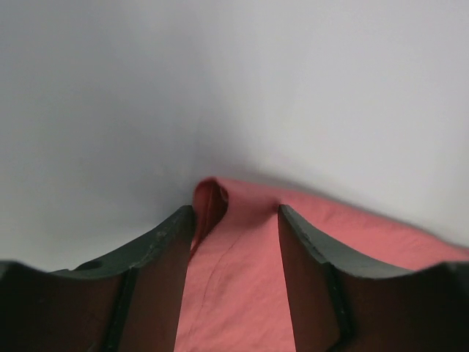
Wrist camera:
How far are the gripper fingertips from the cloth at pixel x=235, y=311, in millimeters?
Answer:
roughly 75 millimeters
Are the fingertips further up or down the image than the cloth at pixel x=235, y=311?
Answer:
up
